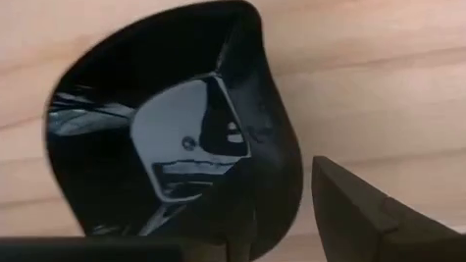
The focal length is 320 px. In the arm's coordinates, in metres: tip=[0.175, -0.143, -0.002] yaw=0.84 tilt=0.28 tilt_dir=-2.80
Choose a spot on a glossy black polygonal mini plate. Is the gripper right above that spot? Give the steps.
Glossy black polygonal mini plate: at (166, 110)
Going straight down, the gripper lands at: (289, 158)
Offset right in the image ≈ -0.039 m
Offset up in the image ≈ 0.020 m
Image right, in the arm's axes = (cos(yaw), sin(yaw)) = (cos(0.84), sin(0.84)) = (0.667, 0.745)
Image up, in the arm's axes = (-sin(yaw), cos(yaw)) = (-0.745, 0.667)
Move = offset right × image right + offset up × image up = -0.039 × (0.667, 0.745) + 0.020 × (-0.745, 0.667) = (-0.041, -0.016) m
Goal = tip + move = (0.175, -0.143) + (-0.041, -0.016) = (0.134, -0.159) m
Length of the move = √((-0.041)² + (-0.016)²) = 0.044 m
Lined up (within 0.02 m)? 0.044 ≥ 0.02, so no
